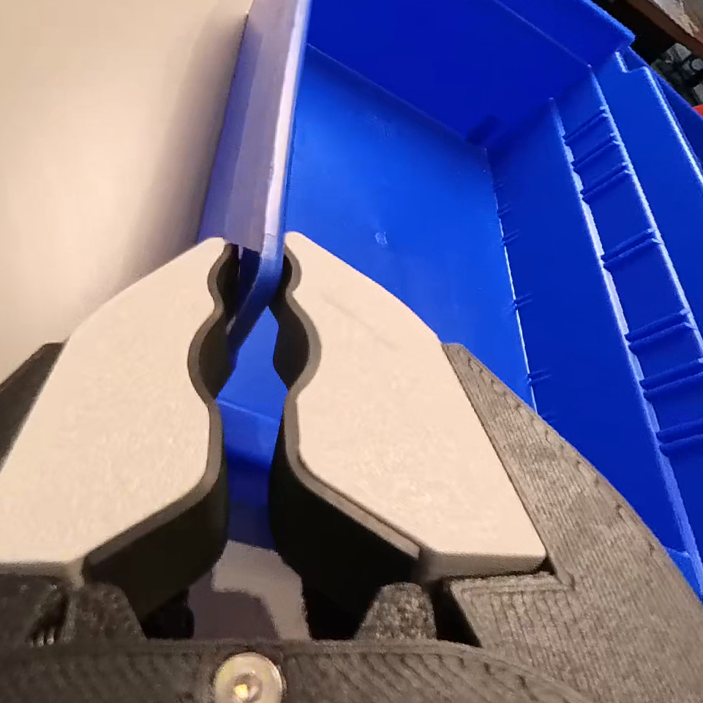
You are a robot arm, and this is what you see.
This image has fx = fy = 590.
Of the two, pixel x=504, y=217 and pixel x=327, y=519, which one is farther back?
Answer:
Pixel x=504, y=217.
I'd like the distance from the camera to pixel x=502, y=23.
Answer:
13.3 inches.
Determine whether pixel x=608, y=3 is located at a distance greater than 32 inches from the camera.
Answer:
Yes.
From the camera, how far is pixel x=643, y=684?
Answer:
2.5 inches.
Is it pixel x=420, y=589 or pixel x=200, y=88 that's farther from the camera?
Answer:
Pixel x=200, y=88.
